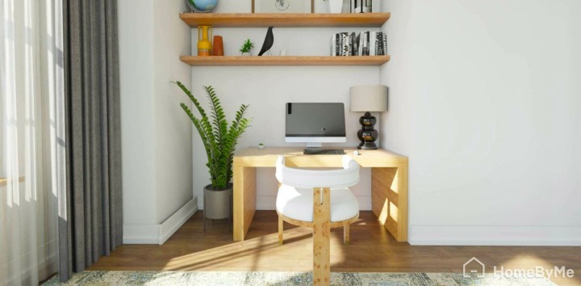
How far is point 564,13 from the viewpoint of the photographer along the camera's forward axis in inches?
101

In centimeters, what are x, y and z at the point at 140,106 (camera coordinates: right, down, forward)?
(-112, -28, 260)

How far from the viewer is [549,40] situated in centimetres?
256

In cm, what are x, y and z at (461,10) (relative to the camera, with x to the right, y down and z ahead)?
(125, -97, 253)

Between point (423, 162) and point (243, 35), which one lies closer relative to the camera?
point (423, 162)

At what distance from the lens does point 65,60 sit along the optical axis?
6.37 feet

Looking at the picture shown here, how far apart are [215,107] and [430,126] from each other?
1.76m

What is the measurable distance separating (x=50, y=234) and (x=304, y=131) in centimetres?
205

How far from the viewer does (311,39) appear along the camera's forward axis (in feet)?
11.4

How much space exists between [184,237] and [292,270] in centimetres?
107

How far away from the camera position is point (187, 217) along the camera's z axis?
325 cm

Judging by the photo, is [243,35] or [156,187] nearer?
[156,187]

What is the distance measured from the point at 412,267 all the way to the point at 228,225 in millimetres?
1562

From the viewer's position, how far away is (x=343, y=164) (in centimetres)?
249

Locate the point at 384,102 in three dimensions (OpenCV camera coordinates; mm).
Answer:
(845, -366, 3111)

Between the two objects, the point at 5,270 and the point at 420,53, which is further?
the point at 420,53

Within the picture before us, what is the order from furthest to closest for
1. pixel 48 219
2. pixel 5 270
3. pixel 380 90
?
pixel 380 90 > pixel 48 219 > pixel 5 270

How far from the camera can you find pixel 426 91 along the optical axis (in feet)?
8.37

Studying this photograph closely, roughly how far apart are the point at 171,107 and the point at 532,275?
9.39 ft

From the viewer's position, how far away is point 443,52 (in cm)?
254

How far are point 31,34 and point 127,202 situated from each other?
1.31 metres

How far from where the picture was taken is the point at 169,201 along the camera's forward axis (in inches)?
115

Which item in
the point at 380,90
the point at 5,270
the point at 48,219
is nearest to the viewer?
the point at 5,270
